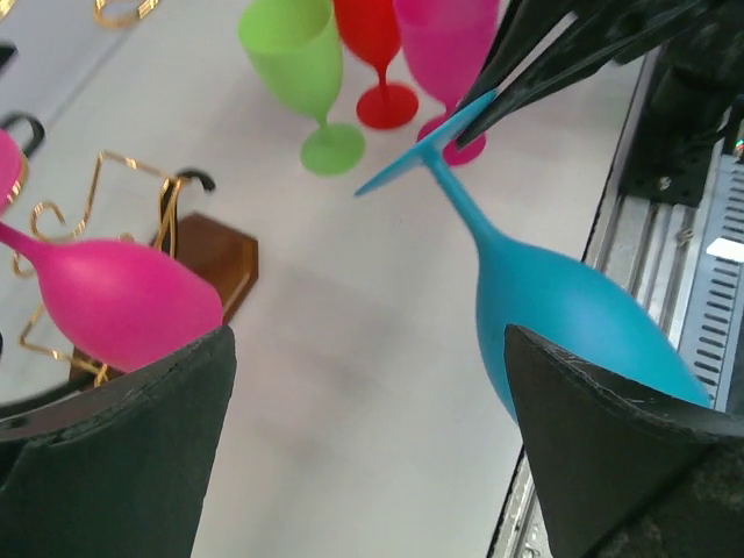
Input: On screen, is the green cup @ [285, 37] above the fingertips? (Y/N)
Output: Y.
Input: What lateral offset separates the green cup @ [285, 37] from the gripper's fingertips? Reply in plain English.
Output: From here, 7.8 centimeters left.
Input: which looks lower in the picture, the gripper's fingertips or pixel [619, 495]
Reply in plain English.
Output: Pixel [619, 495] is lower in the picture.
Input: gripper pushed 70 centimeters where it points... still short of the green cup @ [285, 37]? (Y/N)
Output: N
